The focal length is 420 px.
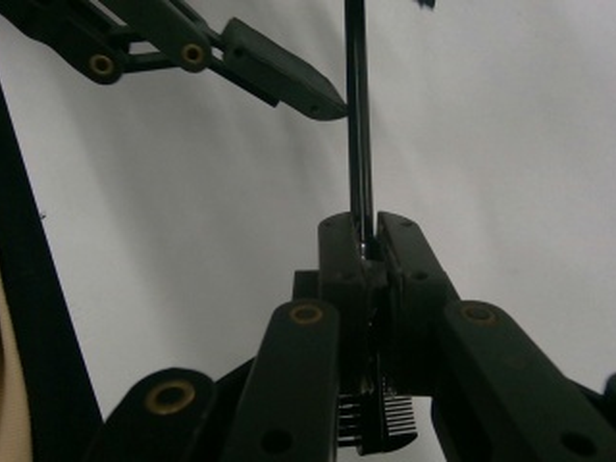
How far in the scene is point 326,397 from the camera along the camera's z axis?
5.4cm

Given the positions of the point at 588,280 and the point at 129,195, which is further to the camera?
the point at 129,195

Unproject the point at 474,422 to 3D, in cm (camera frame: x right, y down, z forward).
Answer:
(2.4, 2.8, 6.0)

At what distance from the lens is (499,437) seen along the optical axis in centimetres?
5.1

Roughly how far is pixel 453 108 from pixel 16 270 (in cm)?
22.7

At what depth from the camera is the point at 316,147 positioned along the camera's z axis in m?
0.185

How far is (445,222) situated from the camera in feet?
0.561

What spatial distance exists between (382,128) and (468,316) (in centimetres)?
12.4

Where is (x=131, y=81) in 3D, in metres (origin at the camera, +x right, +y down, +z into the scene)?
(-0.085, -0.073, 0.206)

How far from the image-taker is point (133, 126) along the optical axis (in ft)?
0.670

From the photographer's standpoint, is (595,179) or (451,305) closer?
(451,305)

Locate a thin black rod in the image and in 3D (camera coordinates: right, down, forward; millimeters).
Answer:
[359, 126], at (13, -26, 104)

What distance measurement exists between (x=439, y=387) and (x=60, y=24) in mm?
118

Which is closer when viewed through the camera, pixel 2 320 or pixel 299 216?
pixel 299 216

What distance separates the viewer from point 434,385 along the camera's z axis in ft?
0.258

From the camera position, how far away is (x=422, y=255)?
8.8cm

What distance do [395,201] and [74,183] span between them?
0.155 metres

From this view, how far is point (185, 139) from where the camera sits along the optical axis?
0.198m
